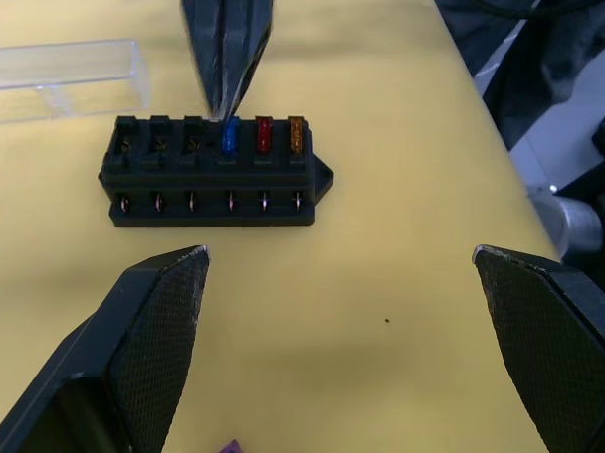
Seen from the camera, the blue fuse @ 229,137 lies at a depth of 6.7 in.
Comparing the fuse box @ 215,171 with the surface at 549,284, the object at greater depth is the fuse box @ 215,171.
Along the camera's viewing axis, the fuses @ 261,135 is 6.8 in out.
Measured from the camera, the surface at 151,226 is 7.2 in away.
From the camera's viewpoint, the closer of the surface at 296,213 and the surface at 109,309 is the surface at 109,309.
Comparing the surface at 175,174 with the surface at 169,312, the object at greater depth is the surface at 175,174.
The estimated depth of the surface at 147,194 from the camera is 6.7 in.
